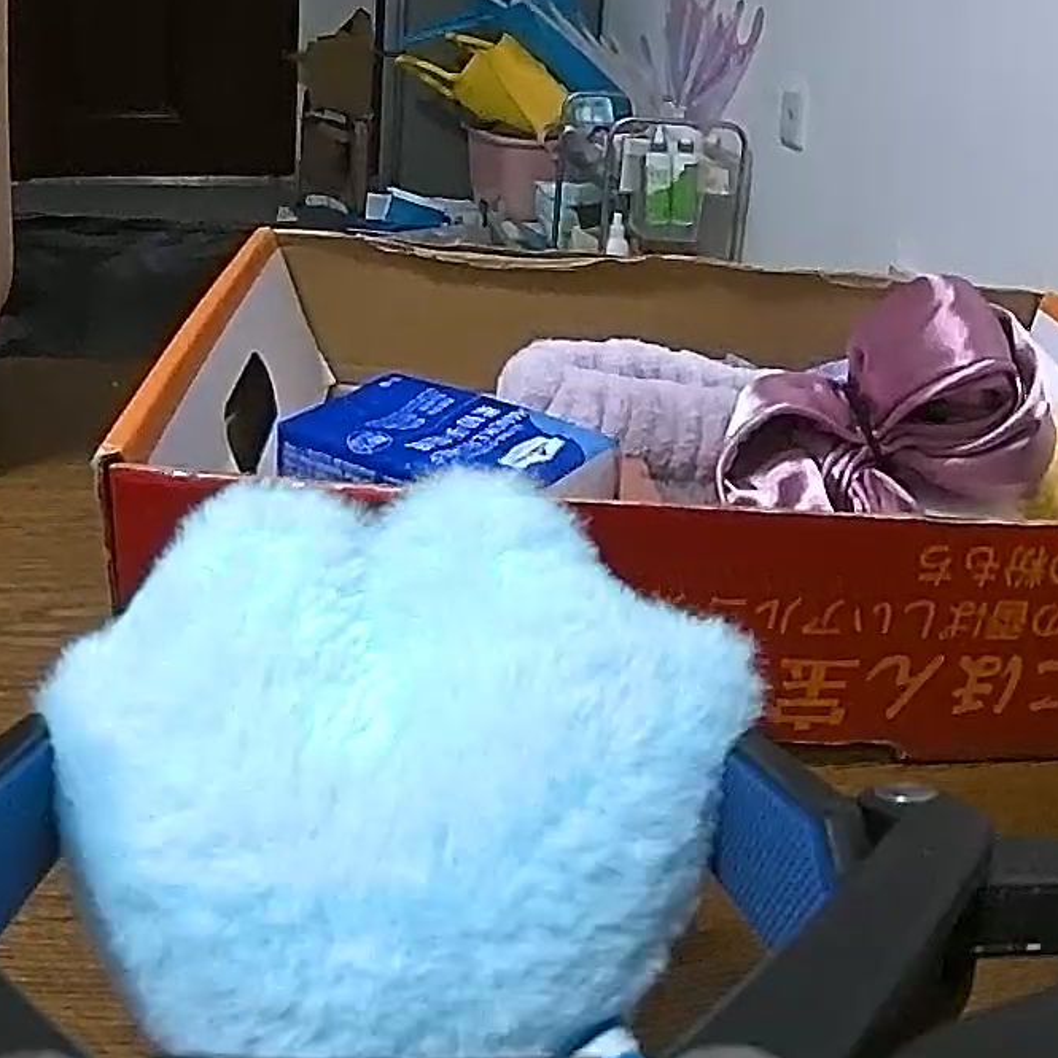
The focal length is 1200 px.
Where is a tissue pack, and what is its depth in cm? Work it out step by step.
Location: (387, 433)
Edge pixels: (281, 423), (613, 444)
Span in the image = √((613 − 281)² + (444 − 423)²) = 333 px
True span ≈ 8.5 cm
Depth = focal length × true span ÷ span in the image = 1200 × 8.5 ÷ 333 = 30.6 cm
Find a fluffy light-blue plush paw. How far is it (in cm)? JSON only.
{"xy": [387, 777], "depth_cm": 12.1}
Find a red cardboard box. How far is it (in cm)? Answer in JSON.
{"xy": [934, 641], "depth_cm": 25.3}
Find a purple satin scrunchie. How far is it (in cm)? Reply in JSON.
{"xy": [934, 411], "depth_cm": 28.3}
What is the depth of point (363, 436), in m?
0.299
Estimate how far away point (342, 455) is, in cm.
29.3
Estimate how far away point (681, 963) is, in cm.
21.1
